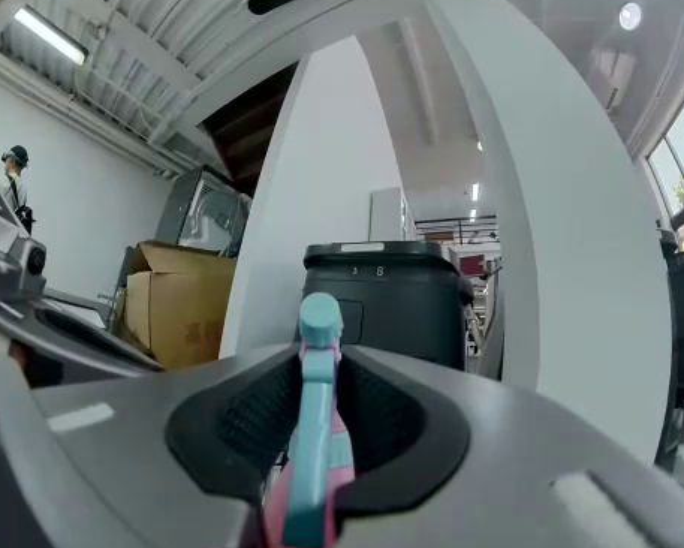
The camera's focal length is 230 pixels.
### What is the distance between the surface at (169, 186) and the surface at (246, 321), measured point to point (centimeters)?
Estimated: 311.0 cm.

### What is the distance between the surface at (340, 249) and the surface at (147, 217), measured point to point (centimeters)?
Estimated: 316.3 cm.

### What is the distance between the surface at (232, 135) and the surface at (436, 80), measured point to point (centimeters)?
Estimated: 407.1 cm.

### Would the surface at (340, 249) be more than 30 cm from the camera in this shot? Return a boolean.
true

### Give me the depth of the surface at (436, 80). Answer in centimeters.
Close to 328.5 cm.

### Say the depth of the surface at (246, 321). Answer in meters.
That's 0.756 m.

